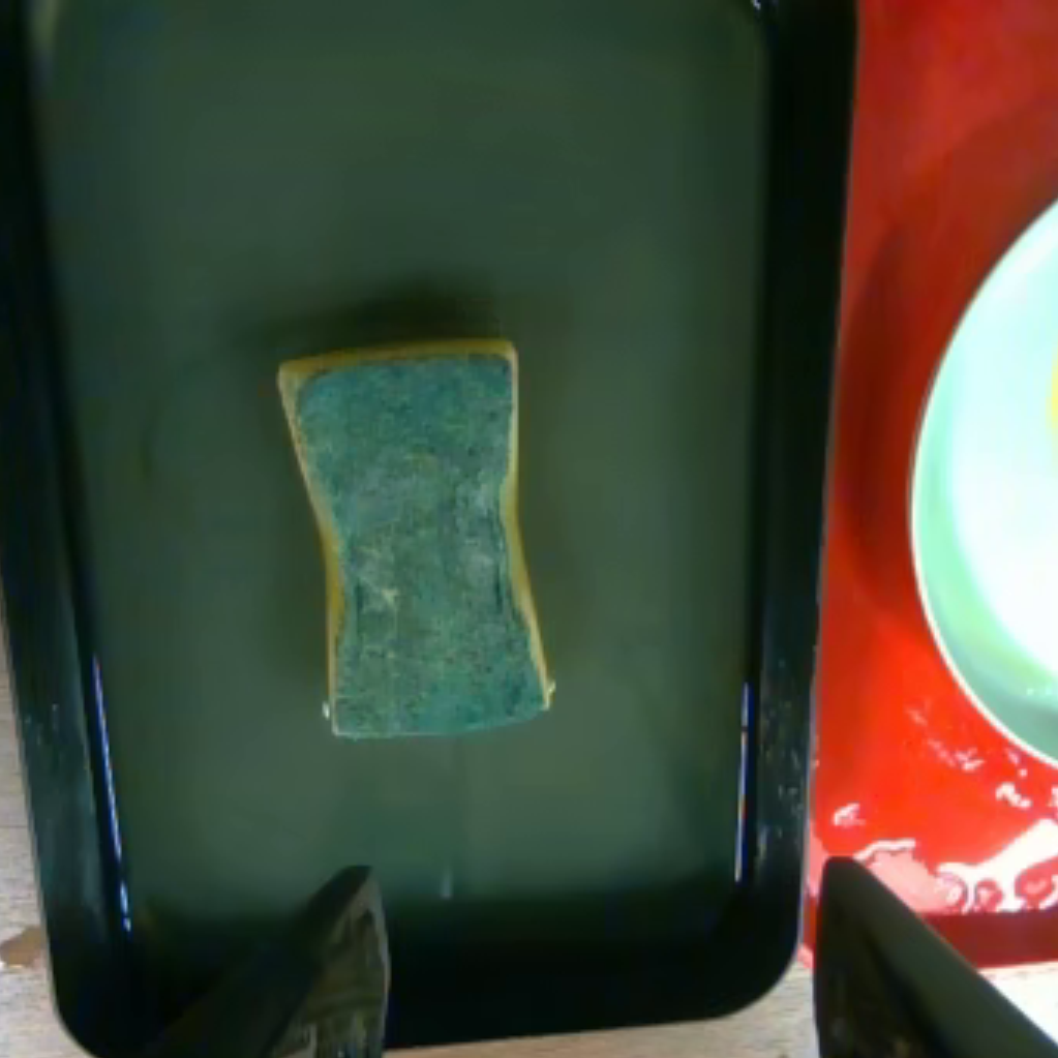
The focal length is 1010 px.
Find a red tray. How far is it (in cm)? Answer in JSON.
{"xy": [1056, 867], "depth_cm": 32.3}
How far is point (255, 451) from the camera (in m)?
0.253
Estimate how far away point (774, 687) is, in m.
0.277
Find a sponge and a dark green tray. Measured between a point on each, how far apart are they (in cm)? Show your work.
Sponge: pixel (401, 414), depth ≈ 23.2 cm
Dark green tray: pixel (265, 181), depth ≈ 24.0 cm
Gap across the image ≈ 6.6 cm
Depth gap = 24.0 - 23.2 = 0.8 cm
Straight-line distance = √(gap across the image² + depth gap²) = √(6.6² + 0.8²) = 6.6 cm
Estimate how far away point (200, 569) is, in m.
0.258
